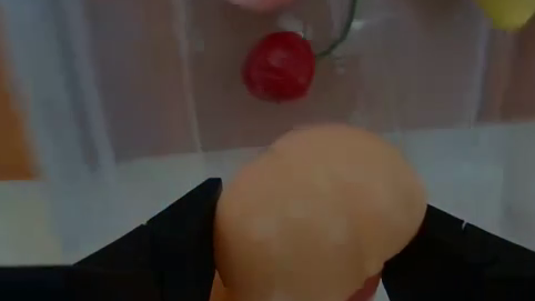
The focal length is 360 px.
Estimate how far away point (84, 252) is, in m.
0.158
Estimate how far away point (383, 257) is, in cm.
7.5
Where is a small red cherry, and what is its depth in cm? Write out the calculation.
Pixel: (281, 62)
Endpoints: (244, 67), (314, 67)
Size in the image = 314 - 244 = 70 px
Real size ≈ 2.4 cm
Distance = focal length × real size / size in the image = 360 × 2.4 / 70 = 12.3 cm
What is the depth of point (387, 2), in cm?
13.2
